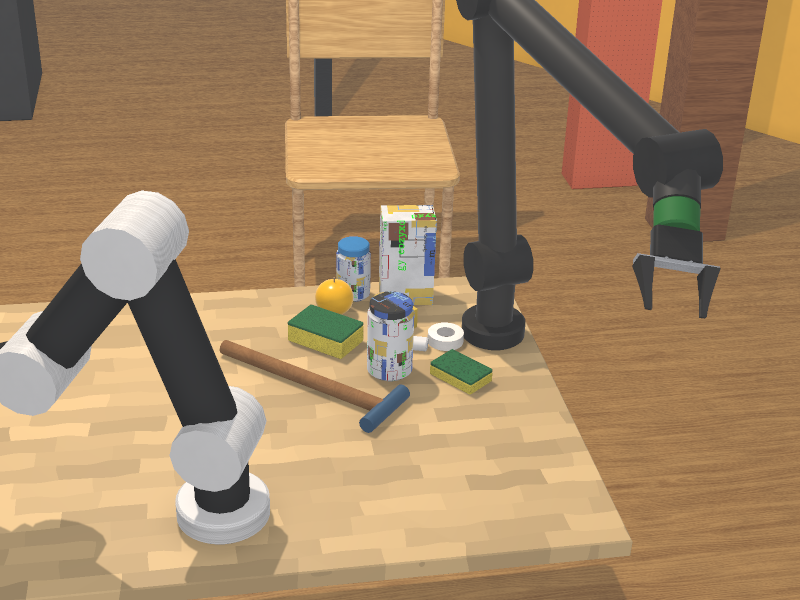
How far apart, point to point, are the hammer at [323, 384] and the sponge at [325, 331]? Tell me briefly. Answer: Just about 0.13 meters.
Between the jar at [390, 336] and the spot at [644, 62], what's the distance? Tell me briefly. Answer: Looks like 2.25 meters.
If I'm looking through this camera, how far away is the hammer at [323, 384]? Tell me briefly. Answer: Roughly 2.02 meters from the viewpoint.
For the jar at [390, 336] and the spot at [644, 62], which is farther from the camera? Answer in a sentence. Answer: The farther one is the spot at [644, 62].
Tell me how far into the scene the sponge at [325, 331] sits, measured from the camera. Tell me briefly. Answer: 2.12 meters, roughly.
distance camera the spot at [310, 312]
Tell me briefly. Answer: Somewhere near 2.17 meters.
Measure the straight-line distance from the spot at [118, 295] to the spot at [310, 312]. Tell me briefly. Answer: Roughly 0.66 meters.
